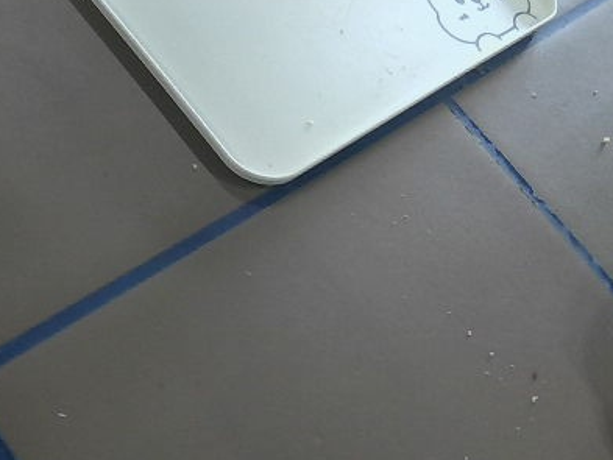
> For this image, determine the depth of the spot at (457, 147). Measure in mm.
549 millimeters.
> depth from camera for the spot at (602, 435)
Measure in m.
0.478 meters.
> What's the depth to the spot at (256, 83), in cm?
50.1 centimeters.
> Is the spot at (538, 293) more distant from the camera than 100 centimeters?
No.
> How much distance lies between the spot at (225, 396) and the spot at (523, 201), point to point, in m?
0.280 meters.
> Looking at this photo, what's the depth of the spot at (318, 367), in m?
0.423 meters.
